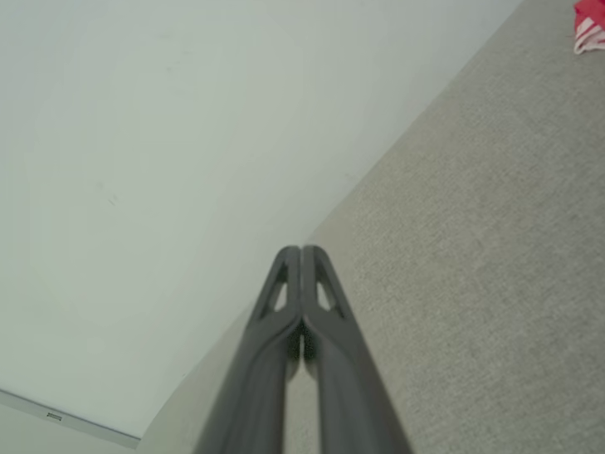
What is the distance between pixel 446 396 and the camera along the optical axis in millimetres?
206

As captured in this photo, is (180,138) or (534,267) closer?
(534,267)

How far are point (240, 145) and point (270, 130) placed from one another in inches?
2.22

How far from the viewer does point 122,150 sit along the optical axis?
677mm

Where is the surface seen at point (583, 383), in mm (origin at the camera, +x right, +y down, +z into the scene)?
(113, 63, 159)

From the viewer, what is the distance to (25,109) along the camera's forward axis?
647mm

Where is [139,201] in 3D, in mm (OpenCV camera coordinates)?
(-295, -48, 726)

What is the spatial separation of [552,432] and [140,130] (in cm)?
66.3

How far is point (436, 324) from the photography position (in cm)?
23.7

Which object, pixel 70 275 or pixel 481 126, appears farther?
pixel 70 275

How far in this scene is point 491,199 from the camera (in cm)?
25.2

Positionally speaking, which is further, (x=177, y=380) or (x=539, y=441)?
(x=177, y=380)

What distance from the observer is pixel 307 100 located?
0.62 meters

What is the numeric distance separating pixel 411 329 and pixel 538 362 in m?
0.08

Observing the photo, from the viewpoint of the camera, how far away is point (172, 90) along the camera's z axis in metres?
0.62

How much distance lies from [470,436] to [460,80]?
1.070 feet

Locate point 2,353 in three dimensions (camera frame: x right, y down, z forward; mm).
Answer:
(-755, 318, 978)

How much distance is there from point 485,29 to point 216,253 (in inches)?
22.70

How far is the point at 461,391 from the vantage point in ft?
0.66

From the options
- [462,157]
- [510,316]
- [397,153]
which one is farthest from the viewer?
[397,153]

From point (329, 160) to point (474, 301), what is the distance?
480 mm

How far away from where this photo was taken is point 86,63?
0.61 meters

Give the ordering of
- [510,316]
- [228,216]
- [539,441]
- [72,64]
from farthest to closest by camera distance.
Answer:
[228,216] > [72,64] > [510,316] > [539,441]
